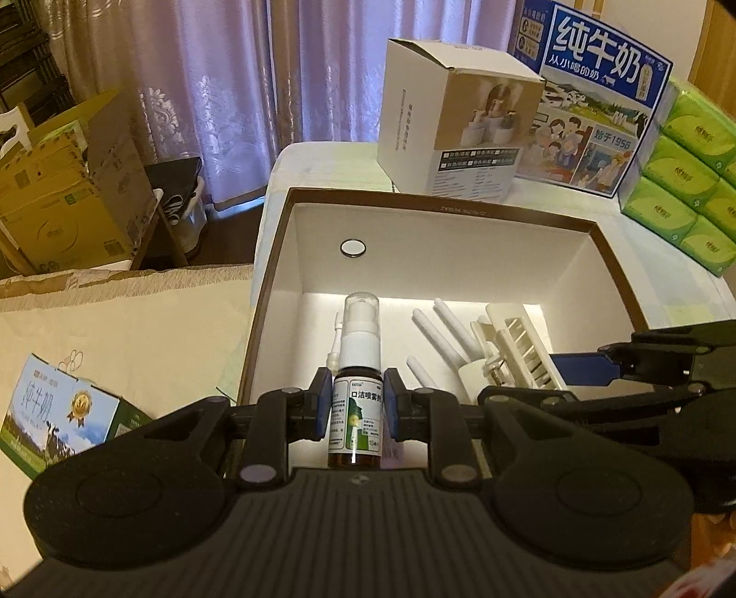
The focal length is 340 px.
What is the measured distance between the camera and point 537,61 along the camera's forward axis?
316mm

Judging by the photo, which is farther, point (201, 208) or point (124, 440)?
point (201, 208)

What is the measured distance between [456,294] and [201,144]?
1378 millimetres

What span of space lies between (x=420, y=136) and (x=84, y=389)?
0.573 m

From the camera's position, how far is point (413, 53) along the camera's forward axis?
0.284 meters

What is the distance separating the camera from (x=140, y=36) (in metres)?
0.801

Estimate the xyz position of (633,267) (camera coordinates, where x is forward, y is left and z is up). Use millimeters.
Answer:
(367, -383, 33)

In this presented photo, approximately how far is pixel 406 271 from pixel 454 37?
116.7 cm

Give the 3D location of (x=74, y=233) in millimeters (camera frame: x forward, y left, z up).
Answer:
(639, 727, 148)

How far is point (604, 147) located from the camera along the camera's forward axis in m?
0.390

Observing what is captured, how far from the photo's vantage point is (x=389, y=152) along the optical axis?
40.9 cm

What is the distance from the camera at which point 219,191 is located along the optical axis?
145.8 cm

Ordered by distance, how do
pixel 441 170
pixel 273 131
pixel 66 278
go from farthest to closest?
pixel 273 131 → pixel 66 278 → pixel 441 170

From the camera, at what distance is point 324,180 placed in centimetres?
42.6

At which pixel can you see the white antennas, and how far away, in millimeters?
(437,335), 290 millimeters

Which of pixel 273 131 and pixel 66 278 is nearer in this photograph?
pixel 66 278

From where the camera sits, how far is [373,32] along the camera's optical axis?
3.173 feet

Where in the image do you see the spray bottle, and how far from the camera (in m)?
(355, 405), 0.133 m

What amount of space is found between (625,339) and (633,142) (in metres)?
0.398
